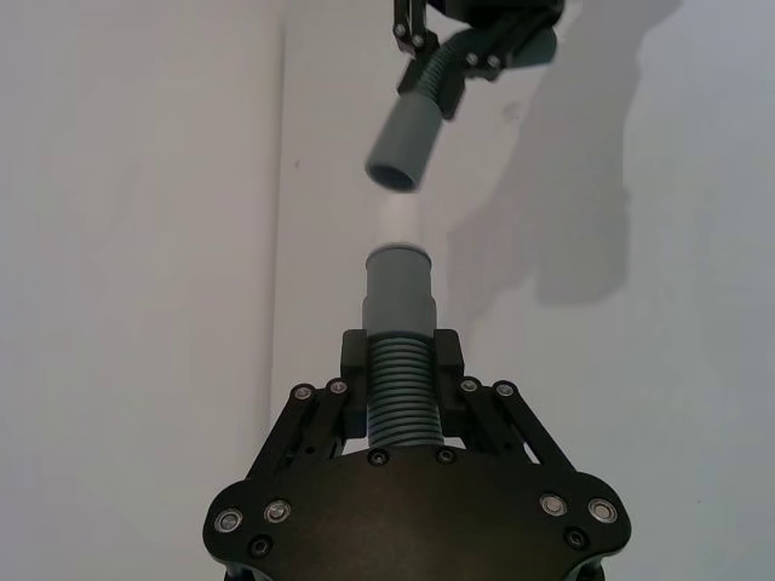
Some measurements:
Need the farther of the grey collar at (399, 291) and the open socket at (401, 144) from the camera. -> The open socket.
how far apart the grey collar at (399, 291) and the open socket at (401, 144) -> 6.9 cm.
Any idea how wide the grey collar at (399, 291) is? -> 2.3 cm.
